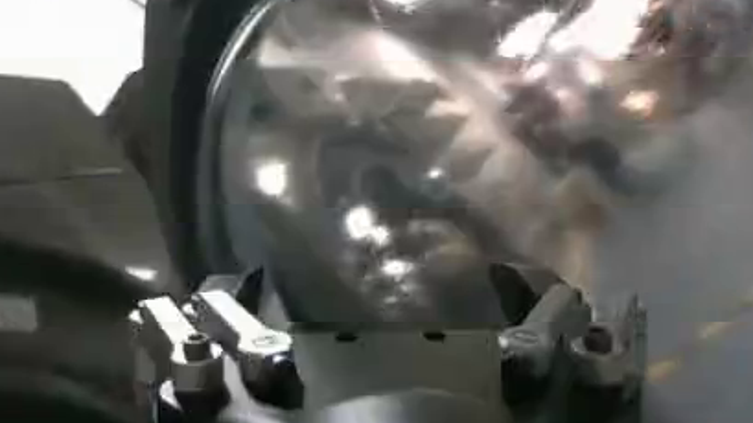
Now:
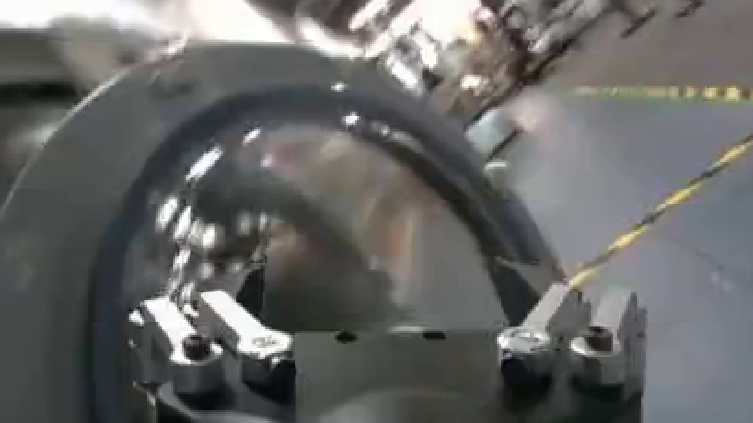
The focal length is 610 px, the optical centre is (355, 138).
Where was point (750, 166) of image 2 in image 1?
out of view
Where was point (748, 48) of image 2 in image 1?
out of view
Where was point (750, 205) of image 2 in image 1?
out of view
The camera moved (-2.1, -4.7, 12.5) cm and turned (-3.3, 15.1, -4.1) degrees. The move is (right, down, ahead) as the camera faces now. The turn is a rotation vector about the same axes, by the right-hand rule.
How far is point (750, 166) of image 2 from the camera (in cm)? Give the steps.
Match in image 1: out of view, so can't triangulate
Estimated depth ≈ 154.2 cm
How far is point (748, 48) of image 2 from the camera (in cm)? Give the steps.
Match in image 1: out of view, so can't triangulate
Estimated depth ≈ 238.2 cm
